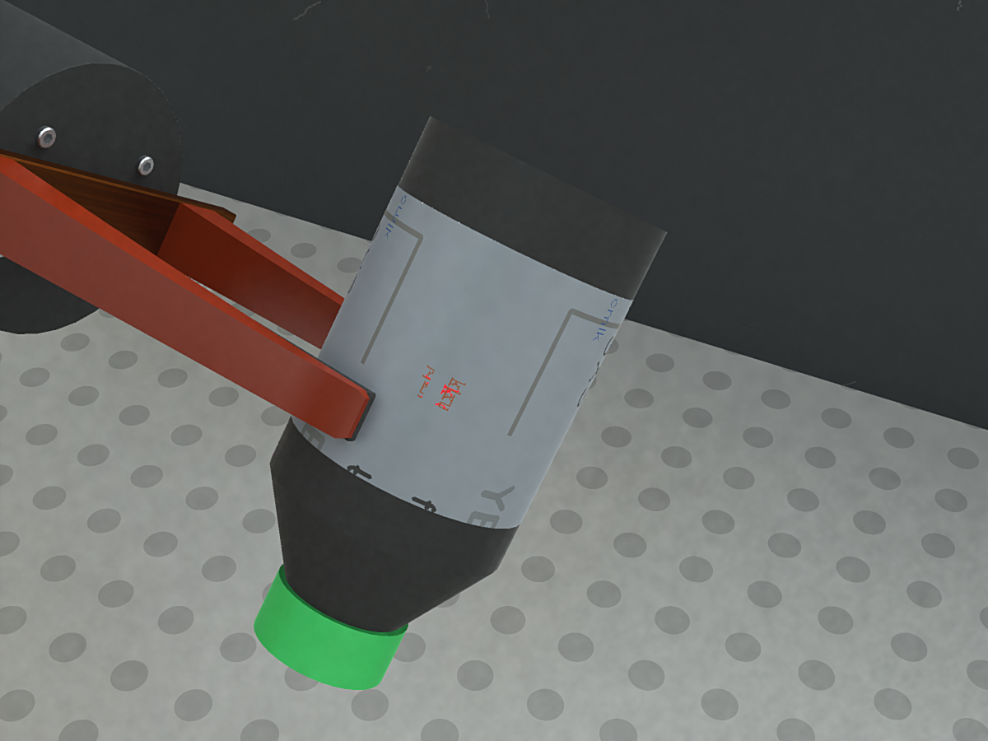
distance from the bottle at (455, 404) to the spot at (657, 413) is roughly 29.9cm
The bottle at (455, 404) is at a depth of 23.7cm.
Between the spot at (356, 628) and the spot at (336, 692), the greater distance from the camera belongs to the spot at (336, 692).
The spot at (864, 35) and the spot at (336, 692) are 28.9cm apart.
